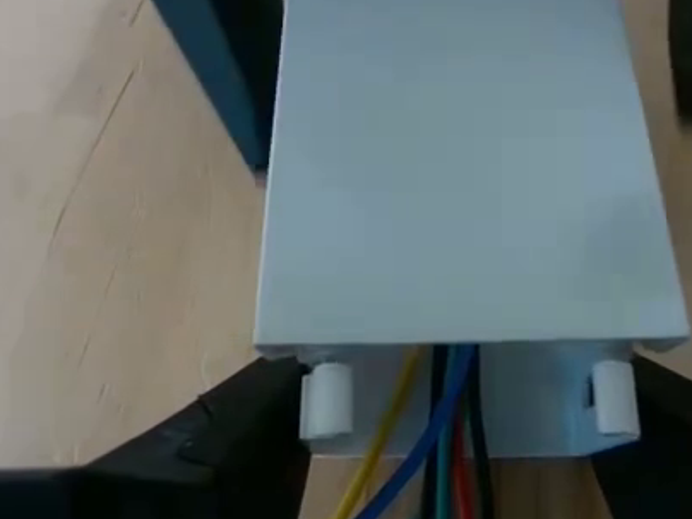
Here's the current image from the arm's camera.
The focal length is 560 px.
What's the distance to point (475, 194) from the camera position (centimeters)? Roughly 6.7 cm.
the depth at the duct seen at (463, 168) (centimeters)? I'd estimate 6.9 cm.
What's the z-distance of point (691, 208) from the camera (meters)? The depth is 0.110 m.
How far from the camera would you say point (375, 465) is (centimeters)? Somewhere near 10.3 cm.
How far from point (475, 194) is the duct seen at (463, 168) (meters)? About 0.004 m.
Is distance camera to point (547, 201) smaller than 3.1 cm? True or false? False
